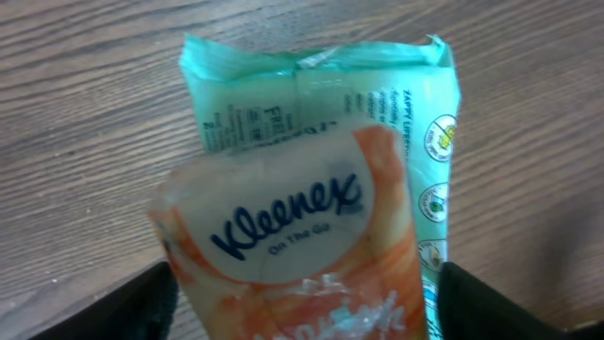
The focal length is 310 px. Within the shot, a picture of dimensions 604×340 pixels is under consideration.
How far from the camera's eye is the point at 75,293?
0.204 metres

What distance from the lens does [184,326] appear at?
22.2 cm

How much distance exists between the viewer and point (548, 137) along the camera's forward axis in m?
0.212

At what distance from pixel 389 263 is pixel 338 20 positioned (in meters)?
0.145

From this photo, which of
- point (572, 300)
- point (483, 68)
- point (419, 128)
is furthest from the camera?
point (572, 300)

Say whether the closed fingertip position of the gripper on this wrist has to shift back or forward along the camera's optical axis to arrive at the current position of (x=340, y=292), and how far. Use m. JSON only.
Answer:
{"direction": "back", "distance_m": 0.017}

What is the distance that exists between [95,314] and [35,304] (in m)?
0.206

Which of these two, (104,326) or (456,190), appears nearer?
(104,326)

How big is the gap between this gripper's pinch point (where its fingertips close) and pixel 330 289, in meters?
0.019

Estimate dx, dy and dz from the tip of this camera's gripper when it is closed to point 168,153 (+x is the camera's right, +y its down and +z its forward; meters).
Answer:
(-0.080, -0.044, 0.089)

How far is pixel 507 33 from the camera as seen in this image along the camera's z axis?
18.7cm

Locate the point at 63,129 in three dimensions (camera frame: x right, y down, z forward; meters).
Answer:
(-0.136, -0.023, 0.173)

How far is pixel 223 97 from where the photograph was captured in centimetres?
8.0

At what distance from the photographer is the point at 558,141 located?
213 mm

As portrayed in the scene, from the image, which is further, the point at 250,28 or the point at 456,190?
the point at 456,190

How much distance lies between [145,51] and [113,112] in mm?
40

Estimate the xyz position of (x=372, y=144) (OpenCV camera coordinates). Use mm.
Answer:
(16, -6, 73)

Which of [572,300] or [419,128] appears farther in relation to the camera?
[572,300]

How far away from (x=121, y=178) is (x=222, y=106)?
139 mm

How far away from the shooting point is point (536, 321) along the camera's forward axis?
0.209 feet

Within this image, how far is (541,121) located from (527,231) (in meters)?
0.086

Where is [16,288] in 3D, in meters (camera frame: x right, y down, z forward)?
(-0.186, 0.076, 0.198)

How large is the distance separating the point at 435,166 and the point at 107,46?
0.175m

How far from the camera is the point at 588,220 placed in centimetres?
23.7

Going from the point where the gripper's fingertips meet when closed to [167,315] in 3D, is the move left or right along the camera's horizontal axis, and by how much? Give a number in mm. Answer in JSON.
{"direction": "left", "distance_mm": 39}

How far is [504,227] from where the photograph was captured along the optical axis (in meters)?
0.230

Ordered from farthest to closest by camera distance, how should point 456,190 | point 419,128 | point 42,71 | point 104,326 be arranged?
point 456,190 > point 42,71 > point 419,128 > point 104,326
